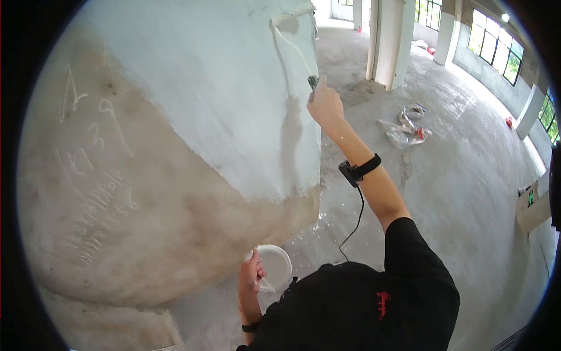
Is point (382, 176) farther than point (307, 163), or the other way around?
point (307, 163)

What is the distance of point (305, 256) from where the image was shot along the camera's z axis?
1.508 m

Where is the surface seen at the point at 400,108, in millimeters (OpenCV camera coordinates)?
(1655, -1162, 2153)

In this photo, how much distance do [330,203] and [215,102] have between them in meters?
1.518

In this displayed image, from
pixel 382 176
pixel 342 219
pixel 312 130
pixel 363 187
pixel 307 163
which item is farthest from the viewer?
pixel 342 219

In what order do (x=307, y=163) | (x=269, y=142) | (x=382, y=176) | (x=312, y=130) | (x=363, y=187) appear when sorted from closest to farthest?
(x=382, y=176)
(x=363, y=187)
(x=269, y=142)
(x=312, y=130)
(x=307, y=163)

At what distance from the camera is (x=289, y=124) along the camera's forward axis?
1.913 feet

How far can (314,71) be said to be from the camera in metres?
0.448

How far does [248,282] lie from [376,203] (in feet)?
1.236

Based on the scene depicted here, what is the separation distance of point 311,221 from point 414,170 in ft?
4.458

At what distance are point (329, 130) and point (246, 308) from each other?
1.587 ft

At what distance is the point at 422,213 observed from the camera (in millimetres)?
1407

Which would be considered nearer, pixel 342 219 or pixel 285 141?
pixel 285 141

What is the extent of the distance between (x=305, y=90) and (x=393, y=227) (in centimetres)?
46.3

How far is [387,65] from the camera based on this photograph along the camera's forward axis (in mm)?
2071

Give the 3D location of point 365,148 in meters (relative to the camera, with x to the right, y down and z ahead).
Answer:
(0.167, -0.082, 0.370)

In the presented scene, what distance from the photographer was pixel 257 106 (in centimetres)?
45.5

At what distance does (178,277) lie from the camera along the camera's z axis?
945mm

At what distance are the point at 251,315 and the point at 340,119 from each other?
21.01 inches

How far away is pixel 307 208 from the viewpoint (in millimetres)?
1276

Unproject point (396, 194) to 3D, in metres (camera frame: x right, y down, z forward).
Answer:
(0.228, 0.019, 0.341)

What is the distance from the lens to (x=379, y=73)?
93.62 inches

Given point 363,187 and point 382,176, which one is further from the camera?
point 363,187
